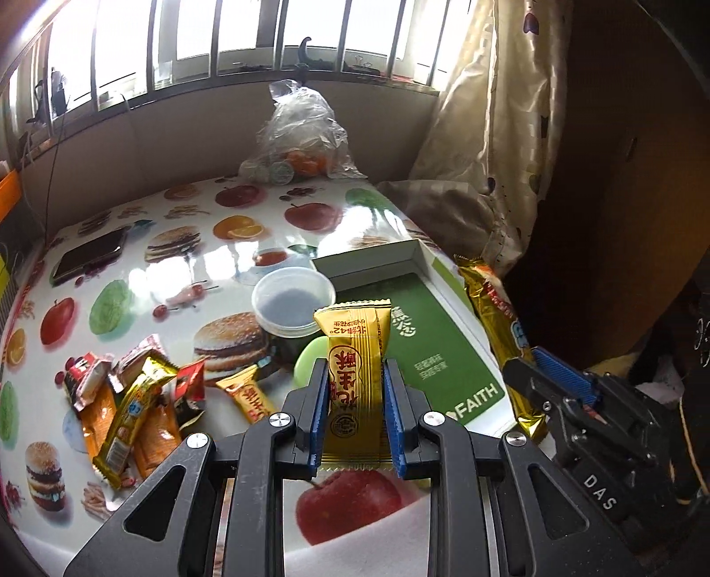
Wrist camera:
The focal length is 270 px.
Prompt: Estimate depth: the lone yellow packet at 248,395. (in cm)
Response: Approx. 19.7 centimeters

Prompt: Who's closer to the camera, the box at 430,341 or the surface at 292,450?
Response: The surface at 292,450

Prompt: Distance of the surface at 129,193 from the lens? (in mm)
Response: Approx. 419 millimeters

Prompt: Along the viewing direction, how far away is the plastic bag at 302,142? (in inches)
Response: Approx. 16.6 inches

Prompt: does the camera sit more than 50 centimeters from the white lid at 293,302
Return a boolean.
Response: False

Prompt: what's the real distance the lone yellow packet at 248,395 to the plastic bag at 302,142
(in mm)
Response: Approx. 418 millimeters

